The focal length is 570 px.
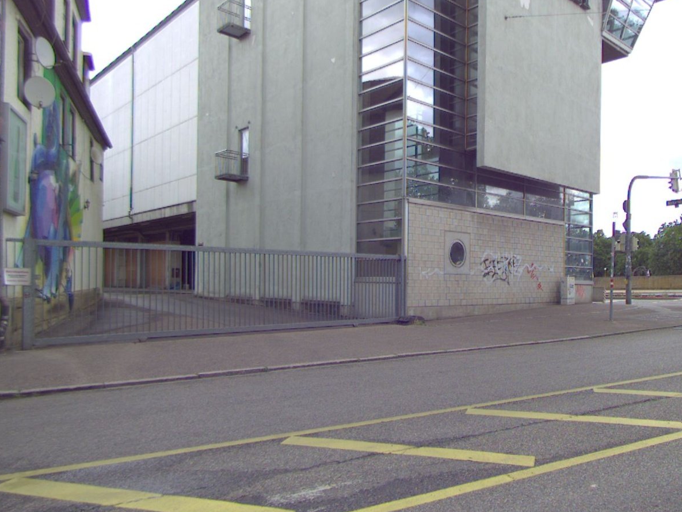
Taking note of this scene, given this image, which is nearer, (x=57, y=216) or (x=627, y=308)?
(x=57, y=216)

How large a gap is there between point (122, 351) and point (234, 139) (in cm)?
1663

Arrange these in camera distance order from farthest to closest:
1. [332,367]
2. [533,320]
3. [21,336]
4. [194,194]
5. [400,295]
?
[194,194], [400,295], [533,320], [21,336], [332,367]

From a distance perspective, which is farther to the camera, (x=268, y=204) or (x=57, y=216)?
(x=268, y=204)

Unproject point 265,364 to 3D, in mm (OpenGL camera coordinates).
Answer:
(-1246, -1761, -9716)

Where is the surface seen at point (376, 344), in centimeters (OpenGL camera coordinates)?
(75, -175, -1161)

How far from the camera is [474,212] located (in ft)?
64.6

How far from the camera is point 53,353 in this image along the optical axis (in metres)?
10.3

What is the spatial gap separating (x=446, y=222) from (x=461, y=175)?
190 centimetres

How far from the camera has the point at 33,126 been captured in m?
14.0

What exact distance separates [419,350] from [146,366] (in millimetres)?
4941

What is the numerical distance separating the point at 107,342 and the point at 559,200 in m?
18.4

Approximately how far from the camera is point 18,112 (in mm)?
12789

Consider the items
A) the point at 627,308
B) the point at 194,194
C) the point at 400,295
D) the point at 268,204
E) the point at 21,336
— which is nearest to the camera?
the point at 21,336

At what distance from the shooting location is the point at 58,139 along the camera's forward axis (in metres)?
17.4

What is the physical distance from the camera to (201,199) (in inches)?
1107

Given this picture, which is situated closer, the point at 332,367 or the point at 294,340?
the point at 332,367

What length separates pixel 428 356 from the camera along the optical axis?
1004 centimetres

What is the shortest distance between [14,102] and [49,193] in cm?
369

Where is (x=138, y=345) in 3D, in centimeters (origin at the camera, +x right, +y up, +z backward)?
(-381, -164, -1128)

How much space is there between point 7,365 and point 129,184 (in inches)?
1304

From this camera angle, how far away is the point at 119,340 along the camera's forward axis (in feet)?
39.3

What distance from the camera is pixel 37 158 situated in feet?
47.3
